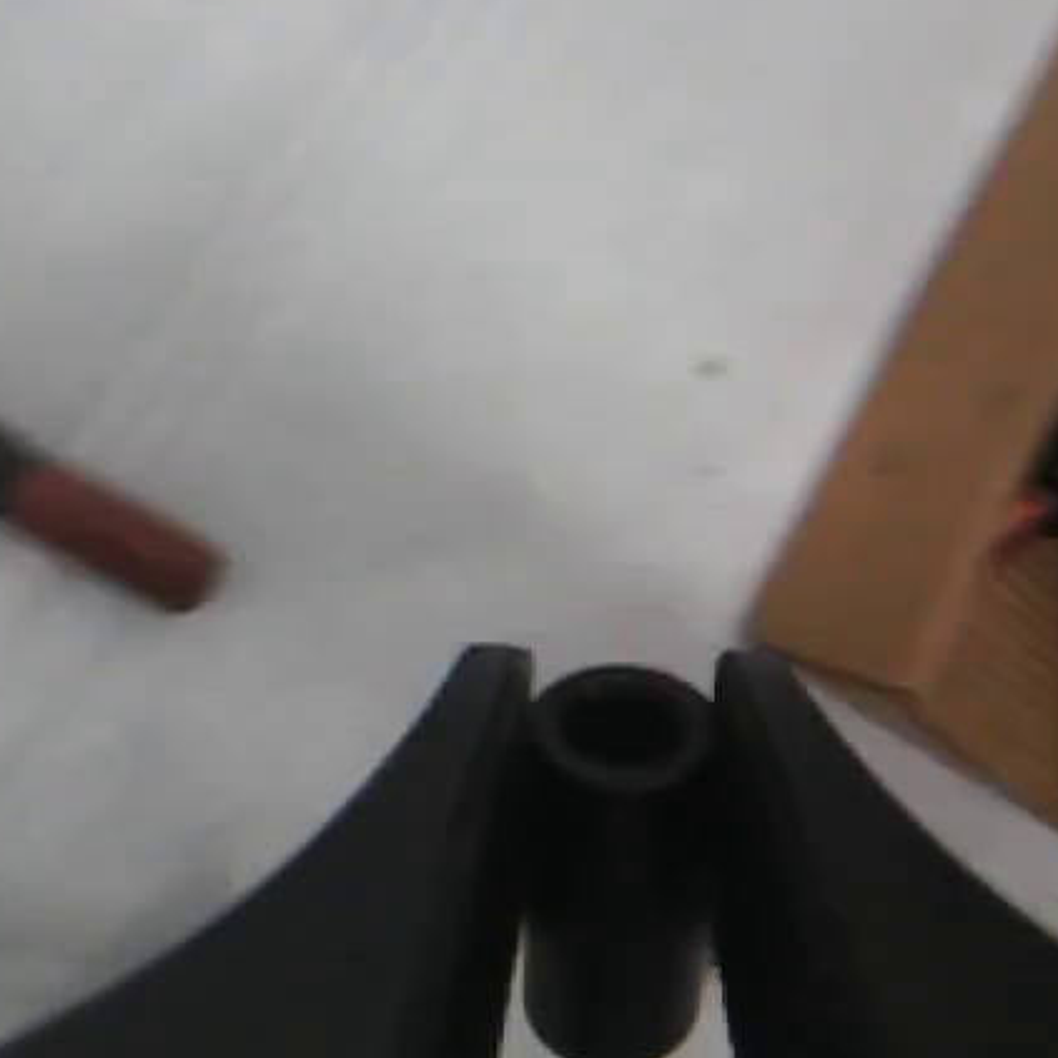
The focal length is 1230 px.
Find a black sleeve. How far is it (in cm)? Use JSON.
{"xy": [612, 866], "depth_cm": 10.3}
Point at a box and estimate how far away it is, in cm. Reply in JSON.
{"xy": [933, 465], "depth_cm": 19.6}
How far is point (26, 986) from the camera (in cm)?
16.0
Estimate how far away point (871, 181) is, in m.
0.222
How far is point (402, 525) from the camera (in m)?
0.182
